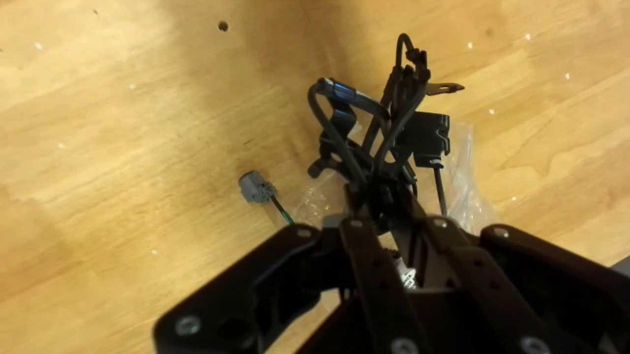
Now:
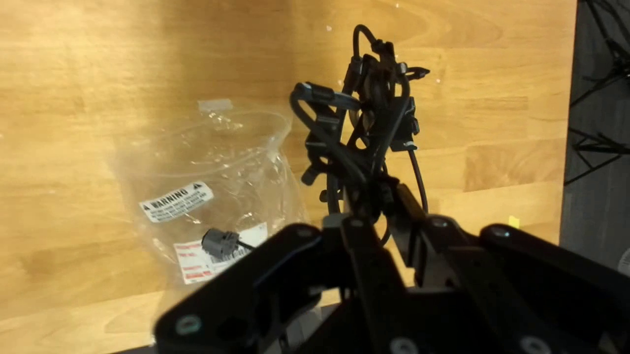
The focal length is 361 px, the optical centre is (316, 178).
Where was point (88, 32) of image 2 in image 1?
[186, 108]
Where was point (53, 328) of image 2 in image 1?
out of view
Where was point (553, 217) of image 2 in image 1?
out of view
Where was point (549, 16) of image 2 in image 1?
out of view
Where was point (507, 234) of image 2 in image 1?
on the gripper
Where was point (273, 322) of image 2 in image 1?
on the gripper
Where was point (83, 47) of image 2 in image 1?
[188, 126]
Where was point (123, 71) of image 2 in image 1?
[234, 134]
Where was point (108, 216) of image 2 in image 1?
hidden
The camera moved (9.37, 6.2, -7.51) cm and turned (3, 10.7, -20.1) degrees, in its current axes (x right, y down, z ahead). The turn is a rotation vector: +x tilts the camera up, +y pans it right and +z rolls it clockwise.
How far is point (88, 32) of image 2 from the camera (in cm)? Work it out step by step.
Match in image 1: (186, 108)
Lens distortion: small
Corrected for the turn = (186, 108) rotated by (-3, -10.7, 20.1) degrees = (139, 67)
Shift in x = 139 - 88 = 51 px
Pixels from centre = 139 - 316 = -177 px
Depth = (focal length * move right - pixels from centre * move ahead) / shift = (361 * 9.37 - (-177) * (-7.51)) / 51 = (3382.57 - 1329.27) / 51 = 2053.3 / 51 = 40.3 cm
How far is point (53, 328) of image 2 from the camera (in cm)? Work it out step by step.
Match in image 1: out of view, so can't triangulate
Depth: about 43.1 cm
